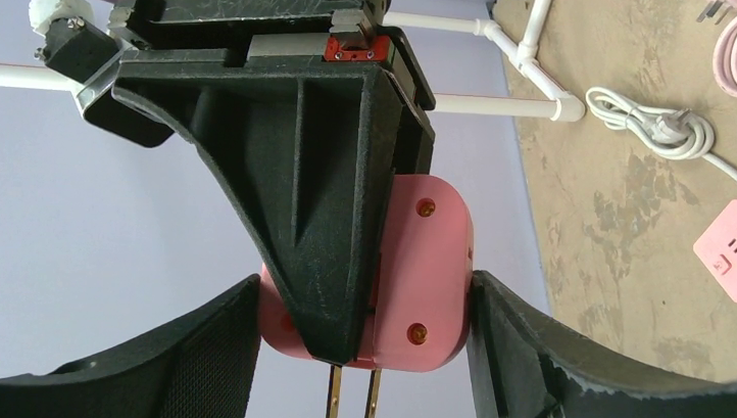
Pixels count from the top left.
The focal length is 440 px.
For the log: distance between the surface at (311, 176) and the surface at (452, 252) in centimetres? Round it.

5

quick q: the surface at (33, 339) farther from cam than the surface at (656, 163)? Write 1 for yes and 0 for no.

1

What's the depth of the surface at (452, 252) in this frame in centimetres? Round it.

12

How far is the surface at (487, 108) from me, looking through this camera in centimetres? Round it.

60

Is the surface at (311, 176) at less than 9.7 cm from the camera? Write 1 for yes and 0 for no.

0

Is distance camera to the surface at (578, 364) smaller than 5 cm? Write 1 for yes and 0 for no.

0

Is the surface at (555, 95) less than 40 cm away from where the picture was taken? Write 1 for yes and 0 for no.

0

